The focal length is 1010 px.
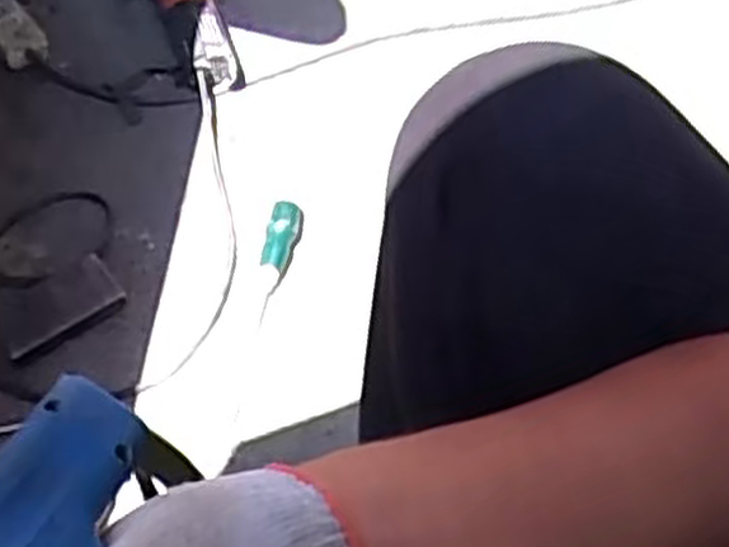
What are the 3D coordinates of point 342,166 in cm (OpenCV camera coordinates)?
(-2.5, -11.5, 108.4)

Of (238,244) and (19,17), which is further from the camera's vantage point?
(19,17)

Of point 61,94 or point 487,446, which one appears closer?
point 487,446

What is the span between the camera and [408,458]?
1.219 feet

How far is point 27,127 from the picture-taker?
1.137 metres

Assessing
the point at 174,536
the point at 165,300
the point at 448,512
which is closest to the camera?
the point at 174,536

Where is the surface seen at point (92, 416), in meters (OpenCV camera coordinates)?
(-0.093, 0.049, 0.339)

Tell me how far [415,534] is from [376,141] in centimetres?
78.0

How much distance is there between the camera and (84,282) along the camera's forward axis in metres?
0.911

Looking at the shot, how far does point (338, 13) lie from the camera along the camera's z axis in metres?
1.200

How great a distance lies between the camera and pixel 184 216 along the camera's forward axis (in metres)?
0.995

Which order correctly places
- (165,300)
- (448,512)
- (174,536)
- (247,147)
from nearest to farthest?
1. (174,536)
2. (448,512)
3. (165,300)
4. (247,147)

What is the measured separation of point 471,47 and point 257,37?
0.858 feet

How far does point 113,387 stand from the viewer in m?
0.907

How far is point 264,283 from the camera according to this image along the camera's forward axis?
953mm

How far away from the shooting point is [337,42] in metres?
1.182

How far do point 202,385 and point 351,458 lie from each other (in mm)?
548

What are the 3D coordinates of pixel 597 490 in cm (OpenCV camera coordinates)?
(8.7, 8.1, 39.1)

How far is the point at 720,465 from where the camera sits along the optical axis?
15.87 inches

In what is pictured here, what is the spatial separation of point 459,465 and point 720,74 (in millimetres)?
1090

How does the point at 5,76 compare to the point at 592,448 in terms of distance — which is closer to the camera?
the point at 592,448

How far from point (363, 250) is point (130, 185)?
247mm

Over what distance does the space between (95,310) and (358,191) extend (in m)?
0.311
